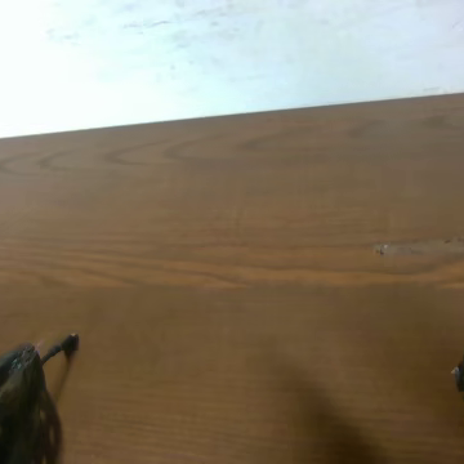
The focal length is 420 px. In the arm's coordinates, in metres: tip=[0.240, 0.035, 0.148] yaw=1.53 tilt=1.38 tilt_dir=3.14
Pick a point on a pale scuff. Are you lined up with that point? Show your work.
Pale scuff: pixel (429, 246)
Spot straight below the gripper: below the image
Gap right in the image ≈ 0.122 m
Gap up in the image ≈ 0.207 m
Image right, in the arm's axes = (cos(yaw), sin(yaw)) = (cos(1.53), sin(1.53)) = (0.041, 0.999)
Image up, in the arm's axes = (-sin(yaw), cos(yaw)) = (-0.999, 0.041)
Move = gap right · image right + gap up · image up = 0.122 · (0.041, 0.999) + 0.207 · (-0.999, 0.041) = (-0.202, 0.130) m
New position = tip + move = (0.240, 0.035) + (-0.202, 0.130) = (0.038, 0.165) m
Distance to move = √((-0.202)² + 0.130²) = 0.240 m
Lined up (within 0.02 m)? 0.240 ≥ 0.02, so no
